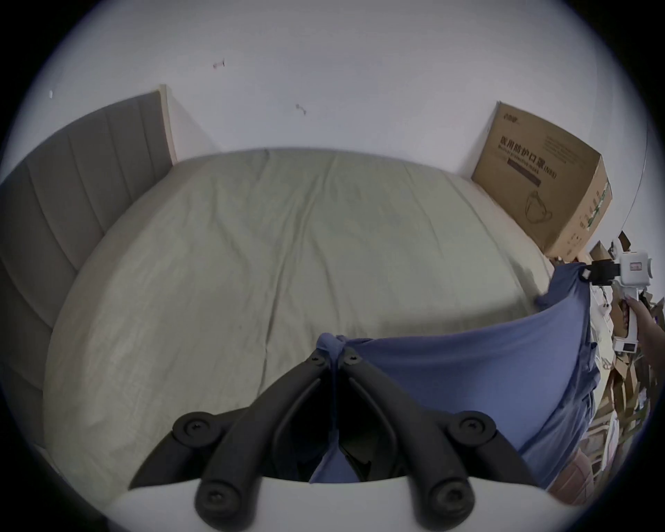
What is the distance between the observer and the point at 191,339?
0.631ft

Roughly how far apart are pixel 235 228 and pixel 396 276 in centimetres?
29.5

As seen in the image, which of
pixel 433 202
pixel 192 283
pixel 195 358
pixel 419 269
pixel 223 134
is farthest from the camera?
pixel 223 134

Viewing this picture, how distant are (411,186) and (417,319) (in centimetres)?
46.7

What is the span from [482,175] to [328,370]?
118.3 centimetres

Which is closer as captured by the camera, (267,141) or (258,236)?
(258,236)

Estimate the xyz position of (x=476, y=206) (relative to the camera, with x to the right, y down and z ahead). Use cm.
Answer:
(51.6, -21.9, 56.7)

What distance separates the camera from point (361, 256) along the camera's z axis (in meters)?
0.315

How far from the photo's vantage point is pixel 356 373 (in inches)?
3.06

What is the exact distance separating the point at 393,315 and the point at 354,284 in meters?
0.069

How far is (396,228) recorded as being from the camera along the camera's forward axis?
1.251 ft

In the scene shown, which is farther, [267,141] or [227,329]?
[267,141]

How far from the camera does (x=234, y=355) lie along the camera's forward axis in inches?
7.51

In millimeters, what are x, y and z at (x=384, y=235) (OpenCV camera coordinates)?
(98, -59, 361)

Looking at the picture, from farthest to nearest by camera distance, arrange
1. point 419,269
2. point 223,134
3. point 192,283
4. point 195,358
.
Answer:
point 223,134, point 419,269, point 192,283, point 195,358

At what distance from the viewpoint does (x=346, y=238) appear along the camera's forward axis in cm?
34.1

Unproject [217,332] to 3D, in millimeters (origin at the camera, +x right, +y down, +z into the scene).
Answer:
(-140, 80, 205)

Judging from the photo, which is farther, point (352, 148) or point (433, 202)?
point (352, 148)

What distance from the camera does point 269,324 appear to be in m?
0.223

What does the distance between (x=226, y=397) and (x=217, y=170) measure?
0.645 meters

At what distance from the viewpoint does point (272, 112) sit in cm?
59.4

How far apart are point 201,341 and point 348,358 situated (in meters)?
0.202

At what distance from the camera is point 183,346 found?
0.604 feet
